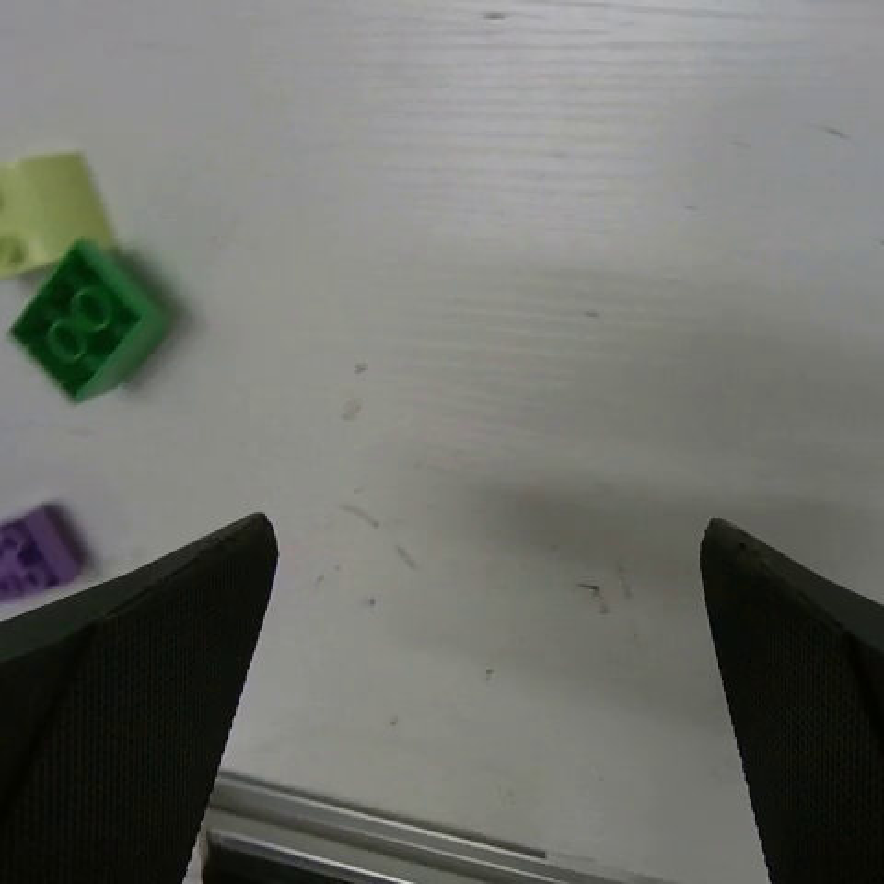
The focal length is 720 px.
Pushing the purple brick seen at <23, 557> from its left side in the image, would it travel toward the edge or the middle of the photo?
the middle
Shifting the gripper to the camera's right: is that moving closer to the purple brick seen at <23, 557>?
no
